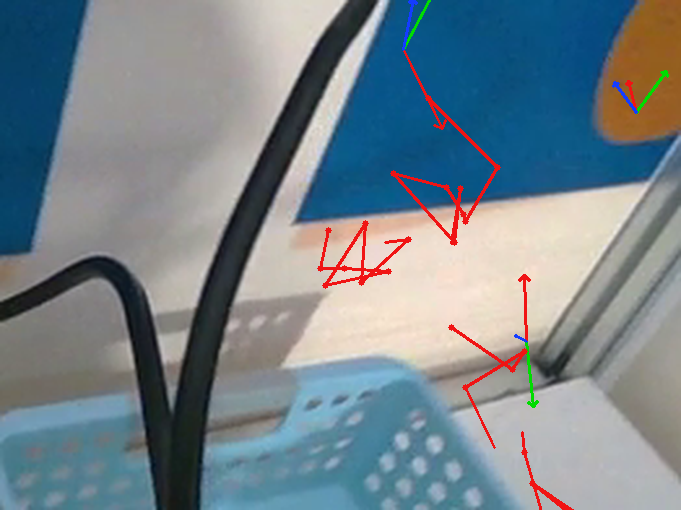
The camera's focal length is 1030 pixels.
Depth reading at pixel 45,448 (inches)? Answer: Estimated at 15.2 inches.
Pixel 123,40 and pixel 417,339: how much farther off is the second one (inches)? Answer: Around 10.2 inches, I think.
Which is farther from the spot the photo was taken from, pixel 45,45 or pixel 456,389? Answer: Pixel 456,389, it's more distant.
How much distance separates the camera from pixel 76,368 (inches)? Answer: About 17.4 inches.
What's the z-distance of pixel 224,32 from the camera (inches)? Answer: Maybe 14.2 inches.
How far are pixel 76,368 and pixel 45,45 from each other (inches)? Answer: About 6.7 inches, straight-line.
